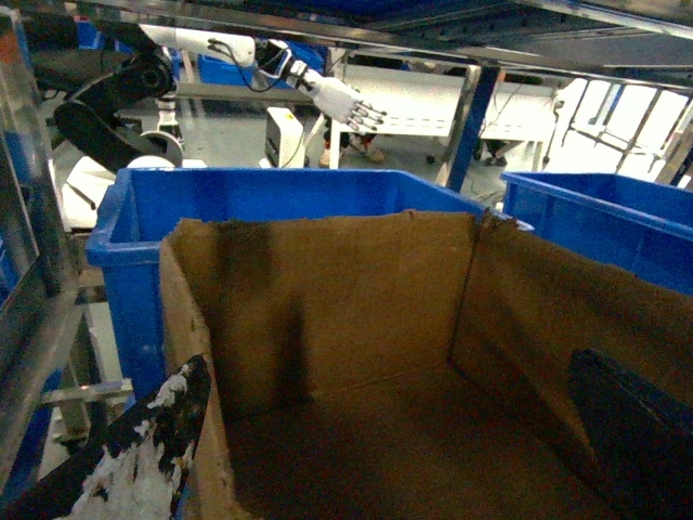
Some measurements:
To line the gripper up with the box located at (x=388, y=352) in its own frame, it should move 2.7 centimetres to the right and 24.9 centimetres down.
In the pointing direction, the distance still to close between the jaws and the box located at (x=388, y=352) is 28.9 centimetres.
